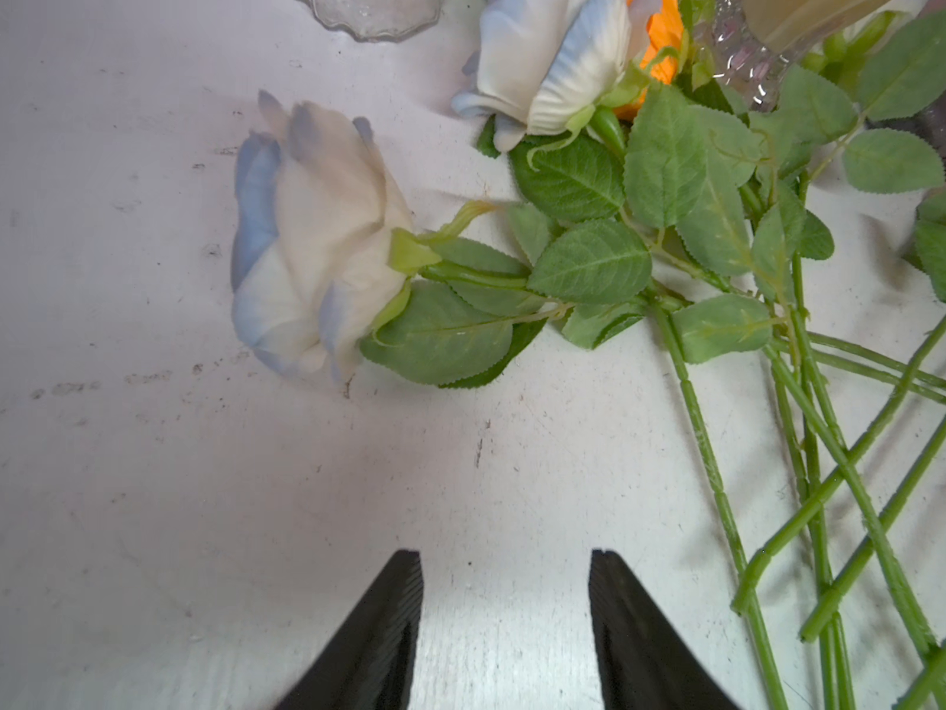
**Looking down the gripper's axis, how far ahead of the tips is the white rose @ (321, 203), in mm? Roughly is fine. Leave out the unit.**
41

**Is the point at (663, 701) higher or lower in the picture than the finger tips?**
lower

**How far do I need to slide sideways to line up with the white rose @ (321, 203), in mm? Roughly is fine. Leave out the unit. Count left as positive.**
45

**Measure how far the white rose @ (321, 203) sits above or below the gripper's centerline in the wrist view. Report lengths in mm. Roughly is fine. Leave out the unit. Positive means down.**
-74

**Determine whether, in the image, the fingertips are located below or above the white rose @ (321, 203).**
below

